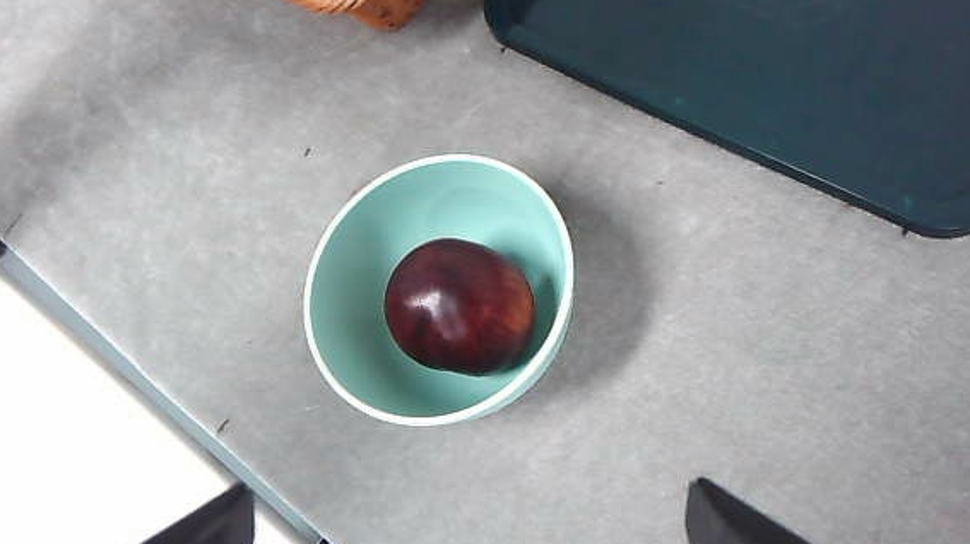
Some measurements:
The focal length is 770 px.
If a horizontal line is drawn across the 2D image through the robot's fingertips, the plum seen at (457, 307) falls above it.
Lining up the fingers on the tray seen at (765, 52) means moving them 136 mm right and 58 mm up.
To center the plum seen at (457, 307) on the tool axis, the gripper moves 6 mm left and 36 mm down.
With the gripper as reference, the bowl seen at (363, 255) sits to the left.
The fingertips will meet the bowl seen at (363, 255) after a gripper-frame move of 50 mm left, 29 mm down and 240 mm forward.
